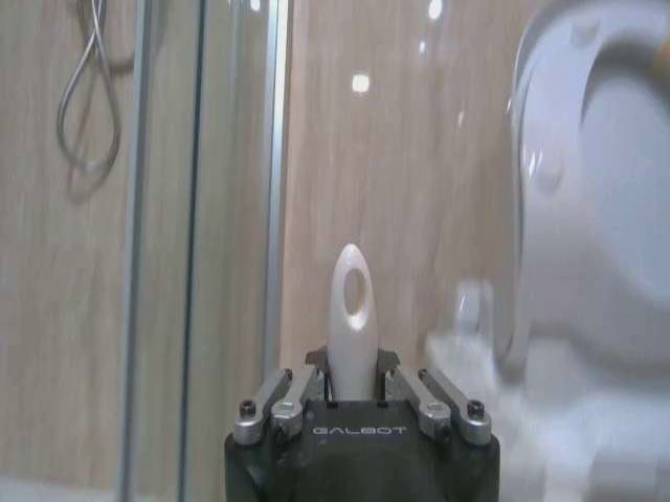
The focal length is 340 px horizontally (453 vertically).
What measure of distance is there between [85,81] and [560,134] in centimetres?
105.7

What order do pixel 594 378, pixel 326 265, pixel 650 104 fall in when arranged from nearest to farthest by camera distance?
pixel 594 378
pixel 650 104
pixel 326 265

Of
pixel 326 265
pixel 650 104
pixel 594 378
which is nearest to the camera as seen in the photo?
pixel 594 378

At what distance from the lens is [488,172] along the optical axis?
791 mm

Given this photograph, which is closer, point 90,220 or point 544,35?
point 544,35

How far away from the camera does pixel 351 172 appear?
81.1 centimetres

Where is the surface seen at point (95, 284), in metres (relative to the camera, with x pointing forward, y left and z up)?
(0.836, 0.597, -0.052)

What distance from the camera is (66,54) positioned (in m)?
0.88

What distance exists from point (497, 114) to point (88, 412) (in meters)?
1.12

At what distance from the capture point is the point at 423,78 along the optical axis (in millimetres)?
814

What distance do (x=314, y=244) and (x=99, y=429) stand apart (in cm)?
62.6

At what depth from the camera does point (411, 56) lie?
32.20 inches

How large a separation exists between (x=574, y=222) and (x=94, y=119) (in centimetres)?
103.5

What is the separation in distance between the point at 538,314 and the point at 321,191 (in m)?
0.51

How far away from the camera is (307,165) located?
0.82 metres

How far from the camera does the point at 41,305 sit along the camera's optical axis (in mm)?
849

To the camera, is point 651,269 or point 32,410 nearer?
point 651,269

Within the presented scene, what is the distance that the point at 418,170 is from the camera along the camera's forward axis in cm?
80.1

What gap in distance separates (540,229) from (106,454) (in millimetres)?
989

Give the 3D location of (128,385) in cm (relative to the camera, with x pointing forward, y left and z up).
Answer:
(38.0, 23.5, -10.8)

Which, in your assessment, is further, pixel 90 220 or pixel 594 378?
pixel 90 220

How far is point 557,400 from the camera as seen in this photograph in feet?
1.42

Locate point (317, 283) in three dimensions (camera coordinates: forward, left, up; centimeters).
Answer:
(79.8, 4.8, -4.8)
